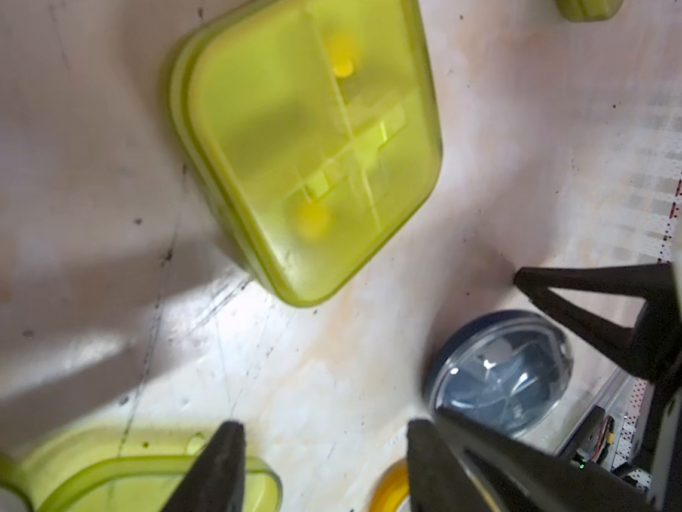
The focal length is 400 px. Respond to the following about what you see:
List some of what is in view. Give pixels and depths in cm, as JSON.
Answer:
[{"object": "open lime lid", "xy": [141, 494], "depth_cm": 11.1}]

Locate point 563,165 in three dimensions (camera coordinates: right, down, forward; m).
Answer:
(0.135, -0.053, 0.248)

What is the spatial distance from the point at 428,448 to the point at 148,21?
0.10 meters

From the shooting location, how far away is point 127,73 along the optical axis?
0.258ft

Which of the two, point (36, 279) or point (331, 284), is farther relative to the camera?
point (331, 284)

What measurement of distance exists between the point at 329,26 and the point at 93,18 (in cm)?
4.8

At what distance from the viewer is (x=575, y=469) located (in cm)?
16.3

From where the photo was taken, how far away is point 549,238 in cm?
26.7

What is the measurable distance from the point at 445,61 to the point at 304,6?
0.253 feet

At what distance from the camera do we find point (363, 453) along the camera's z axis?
0.19 metres

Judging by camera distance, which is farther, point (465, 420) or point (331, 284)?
point (465, 420)

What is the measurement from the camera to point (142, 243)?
0.09 metres

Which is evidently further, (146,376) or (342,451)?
(342,451)

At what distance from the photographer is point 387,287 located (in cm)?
16.3

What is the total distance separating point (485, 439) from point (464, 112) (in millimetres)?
128

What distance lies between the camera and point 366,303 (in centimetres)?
15.7

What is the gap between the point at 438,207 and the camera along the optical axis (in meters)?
0.17

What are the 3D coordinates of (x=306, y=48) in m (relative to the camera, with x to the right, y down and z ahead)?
(-0.008, -0.044, 0.086)
